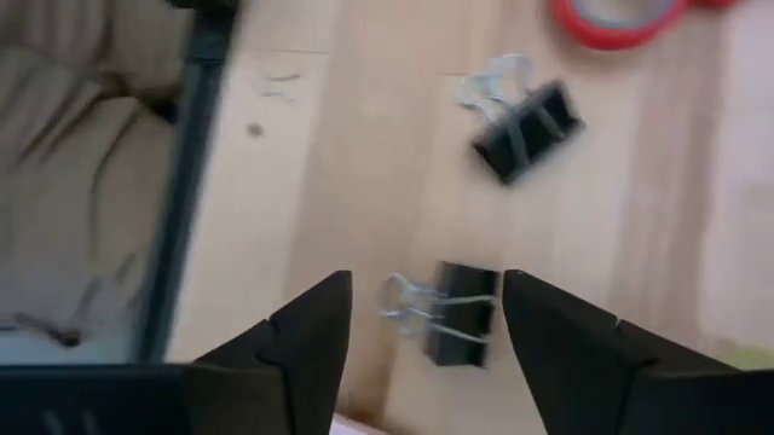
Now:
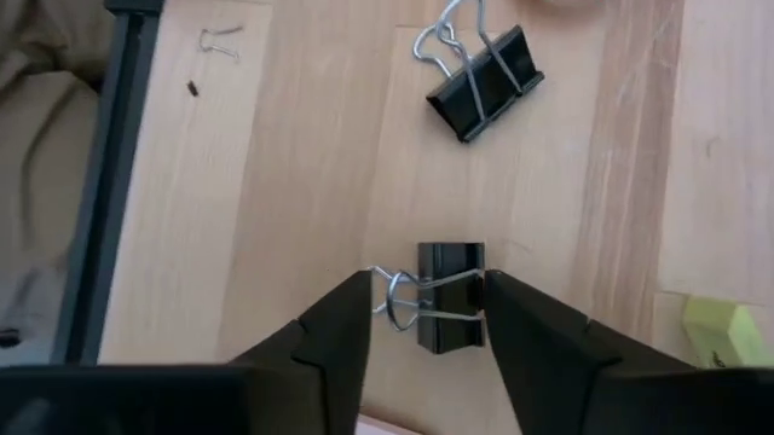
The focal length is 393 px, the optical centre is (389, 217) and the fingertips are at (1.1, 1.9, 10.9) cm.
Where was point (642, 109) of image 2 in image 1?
[685, 158]
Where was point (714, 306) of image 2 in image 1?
[760, 356]
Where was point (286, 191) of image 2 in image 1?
[336, 219]
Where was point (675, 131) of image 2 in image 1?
[717, 179]
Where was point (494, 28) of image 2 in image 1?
[536, 83]
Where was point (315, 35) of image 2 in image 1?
[366, 82]
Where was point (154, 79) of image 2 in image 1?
[219, 121]
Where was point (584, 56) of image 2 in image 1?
[624, 103]
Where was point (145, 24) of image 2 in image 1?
[212, 72]
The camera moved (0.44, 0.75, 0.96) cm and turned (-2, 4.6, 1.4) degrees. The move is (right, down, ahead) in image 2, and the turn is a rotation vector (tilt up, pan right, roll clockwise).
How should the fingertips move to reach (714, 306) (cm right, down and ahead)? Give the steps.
Same point in image 1: (760, 356)
Lens distortion: small
Without the rotation = (760, 356) rotated by (2, -4.6, -1.4) degrees = (704, 324)
Disparity in y = 324 − 306 = 18 px
Pixels from centre = 324 − 217 = 107 px
Depth = (focal length × move down − pixels from centre × move ahead) / disparity = (393 × 0.75 − 107 × 0.96) / 18 = (294.75 − 102.72) / 18 = 192.03 / 18 = 10.7 cm
Right of the camera ≈ 9.0 cm
Down from the camera ≈ 2.5 cm
From the fingertips = (right, down, depth) − fingertips = (9.0, 2.5, 10.7) − (1.1, 1.9, 10.9) = (7.9, 0.6, -0.2) cm
Is that point where the fingertips would close? no
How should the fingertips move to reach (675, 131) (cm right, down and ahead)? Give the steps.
Same point in image 1: (717, 179)
Lens distortion: small
Without the rotation = (717, 179) rotated by (2, -4.6, -1.4) degrees = (667, 161)
Disparity in y = 161 − 131 = 30 px
Pixels from centre = 161 − 217 = -56 px
Depth = (focal length × move down − pixels from centre × move ahead) / disparity = (393 × 0.75 − (-56) × 0.96) / 30 = (294.75 − (-53.76)) / 30 = 348.51 / 30 = 11.6 cm
Right of the camera ≈ 8.6 cm
Down from the camera ≈ -2.6 cm
From the fingertips = (right, down, depth) − fingertips = (8.6, -2.6, 11.6) − (1.1, 1.9, 10.9) = (7.5, -4.5, 0.7) cm
Is that point where the fingertips would close? no
